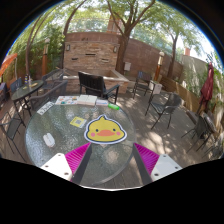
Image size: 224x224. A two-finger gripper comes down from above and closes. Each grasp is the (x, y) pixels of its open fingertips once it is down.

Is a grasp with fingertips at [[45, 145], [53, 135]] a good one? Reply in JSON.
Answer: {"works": true}

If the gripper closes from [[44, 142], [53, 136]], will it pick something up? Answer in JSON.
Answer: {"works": true}

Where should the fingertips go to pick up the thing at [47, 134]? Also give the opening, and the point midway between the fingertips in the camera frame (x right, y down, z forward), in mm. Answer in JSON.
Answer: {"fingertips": [[44, 143], [54, 136]], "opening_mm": 77, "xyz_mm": [-344, 156, 366]}

